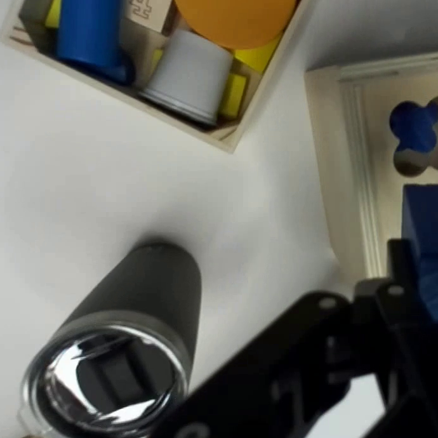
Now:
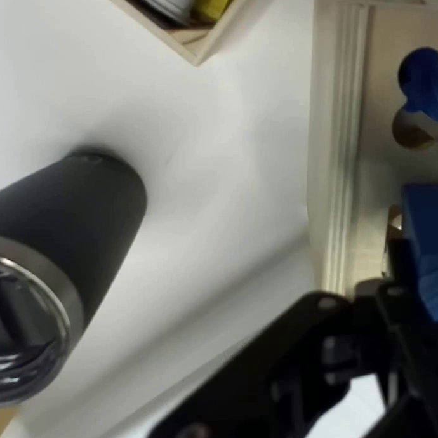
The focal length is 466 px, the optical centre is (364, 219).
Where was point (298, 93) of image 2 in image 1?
[305, 158]
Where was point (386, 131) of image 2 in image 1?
[390, 167]
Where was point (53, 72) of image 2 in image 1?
[111, 186]
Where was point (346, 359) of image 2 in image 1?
on the gripper
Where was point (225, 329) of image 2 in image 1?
hidden
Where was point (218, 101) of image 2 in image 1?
[244, 178]
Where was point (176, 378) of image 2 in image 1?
hidden
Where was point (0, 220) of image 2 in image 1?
[115, 301]
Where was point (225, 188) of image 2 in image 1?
[261, 249]
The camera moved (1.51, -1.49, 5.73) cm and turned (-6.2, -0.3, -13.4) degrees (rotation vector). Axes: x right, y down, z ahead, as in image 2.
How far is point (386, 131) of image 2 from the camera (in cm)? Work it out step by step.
Same point in image 1: (390, 167)
Lens distortion: small
Corrected for the turn = (390, 167) rotated by (6.2, 0.3, 13.4) degrees = (410, 123)
Shift in x = 410 - 386 = 24 px
Pixels from centre = 410 - 364 = 46 px
Depth = (focal length * move right - pixels from centre * move ahead) / shift = (466 * 1.51 - 46 * 5.73) / 24 = (703.66 - 263.58) / 24 = 440.08 / 24 = 18.3 cm
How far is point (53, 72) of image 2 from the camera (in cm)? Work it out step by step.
Same point in image 1: (111, 186)
Lens distortion: small
Corrected for the turn = (111, 186) rotated by (6.2, 0.3, 13.4) degrees = (130, 76)
Shift in x = 130 - 53 = 77 px
Pixels from centre = 130 - 364 = -234 px
Depth = (focal length * move right - pixels from centre * move ahead) / shift = (466 * 1.51 - (-234) * 5.73) / 77 = (703.66 - (-1340.82)) / 77 = 2044.48 / 77 = 26.6 cm
